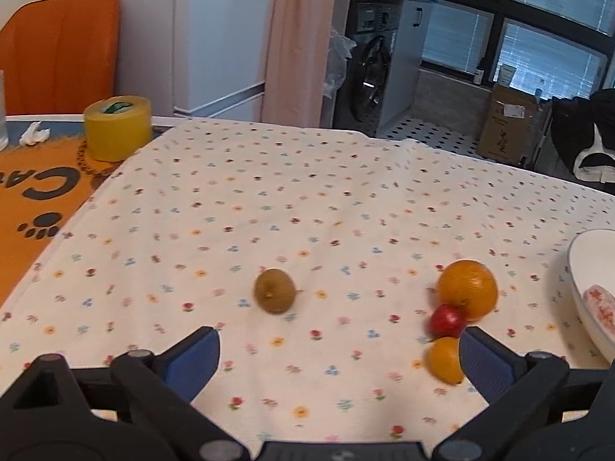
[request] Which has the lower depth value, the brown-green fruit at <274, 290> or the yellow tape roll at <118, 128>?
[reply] the brown-green fruit
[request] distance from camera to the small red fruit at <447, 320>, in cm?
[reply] ~25.2 cm
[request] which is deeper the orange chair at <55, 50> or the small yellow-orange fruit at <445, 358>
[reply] the orange chair
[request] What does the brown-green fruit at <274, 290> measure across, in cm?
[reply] ~2.8 cm
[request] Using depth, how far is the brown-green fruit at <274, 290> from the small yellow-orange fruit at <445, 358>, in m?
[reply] ~0.112 m
